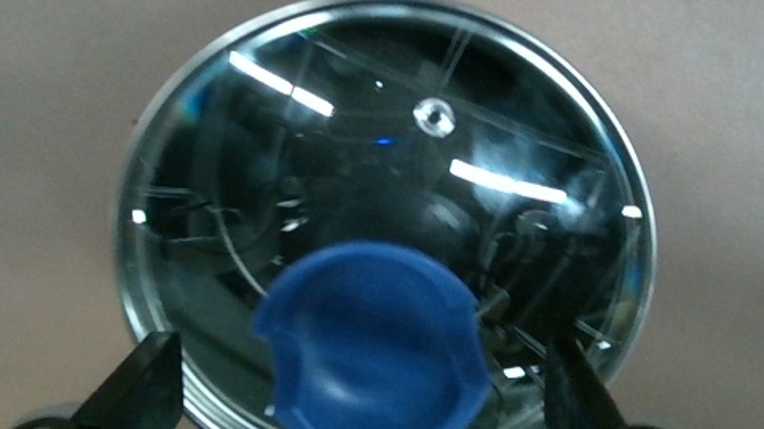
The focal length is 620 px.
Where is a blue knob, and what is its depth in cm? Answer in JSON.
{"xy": [375, 348], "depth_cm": 15.2}
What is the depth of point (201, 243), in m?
0.199
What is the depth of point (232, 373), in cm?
20.8
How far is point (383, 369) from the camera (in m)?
0.153
